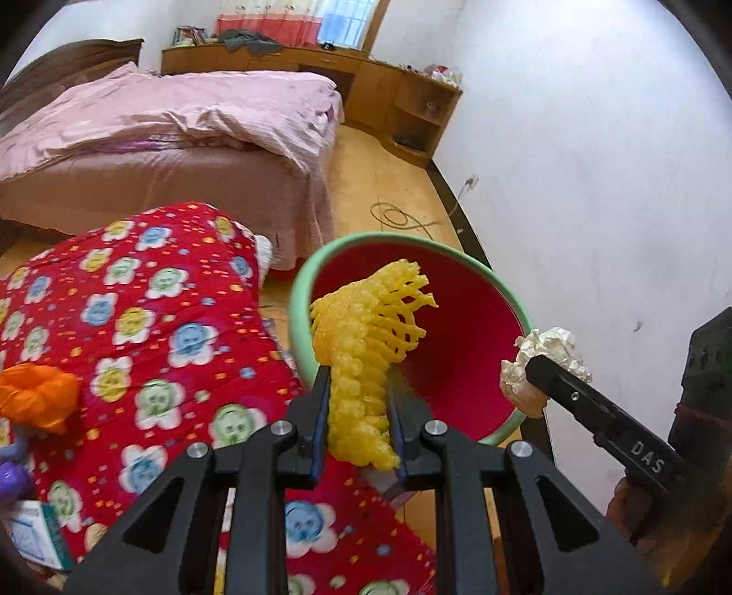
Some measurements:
Which one's further back, the point at (519, 210) or the point at (245, 119)? Answer in a sentence.
Answer:
That's the point at (519, 210).
Could you check if the point at (281, 130) is closer to the camera than 1400mm?
Answer:
Yes
Along the viewing direction, how far away is the point at (439, 202) (millimetres)? Answer in a sentence.
Answer:
The depth is 1856mm.
I wonder if the point at (373, 84) is further away from the camera than the point at (151, 183).
Answer:
Yes
Guess how far the point at (171, 98) is from the lens. (Unit: millimetres) Tell me briefly.
Answer:
Looks like 777mm.
Distance of the point at (245, 119) relative to the point at (171, 98) (millimetres)? Answer in a sentence.
Answer:
They're about 735mm apart.
